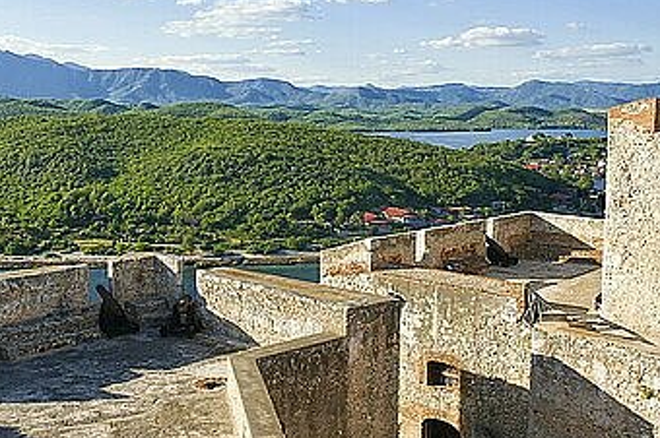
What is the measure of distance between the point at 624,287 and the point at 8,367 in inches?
338

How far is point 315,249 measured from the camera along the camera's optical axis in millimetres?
55932

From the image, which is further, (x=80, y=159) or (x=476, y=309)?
(x=80, y=159)

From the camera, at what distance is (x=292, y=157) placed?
2773 inches

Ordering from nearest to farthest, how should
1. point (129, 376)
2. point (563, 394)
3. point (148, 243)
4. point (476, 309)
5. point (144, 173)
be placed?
1. point (129, 376)
2. point (563, 394)
3. point (476, 309)
4. point (148, 243)
5. point (144, 173)

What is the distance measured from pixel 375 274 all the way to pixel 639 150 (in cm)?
506

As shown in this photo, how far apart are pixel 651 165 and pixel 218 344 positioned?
6425 mm

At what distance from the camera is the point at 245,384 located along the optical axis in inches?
337

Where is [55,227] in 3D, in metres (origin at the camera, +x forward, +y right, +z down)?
(59.87, -18.26, 0.58)

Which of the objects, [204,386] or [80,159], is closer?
[204,386]

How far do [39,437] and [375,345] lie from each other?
3915 mm

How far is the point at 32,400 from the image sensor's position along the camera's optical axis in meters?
9.67

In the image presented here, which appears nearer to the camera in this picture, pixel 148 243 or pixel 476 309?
pixel 476 309

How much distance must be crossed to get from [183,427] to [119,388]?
148cm

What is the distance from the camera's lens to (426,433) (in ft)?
53.9

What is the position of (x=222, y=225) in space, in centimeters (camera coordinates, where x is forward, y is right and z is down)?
(6013, -711, 45)

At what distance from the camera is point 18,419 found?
9.07 m

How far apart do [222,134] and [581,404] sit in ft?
217

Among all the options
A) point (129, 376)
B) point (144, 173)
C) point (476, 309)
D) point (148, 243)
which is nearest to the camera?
point (129, 376)

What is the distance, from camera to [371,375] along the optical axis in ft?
34.8

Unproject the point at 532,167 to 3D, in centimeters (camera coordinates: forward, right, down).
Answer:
(7701, 1661, -423)

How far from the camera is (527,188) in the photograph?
64.5 metres
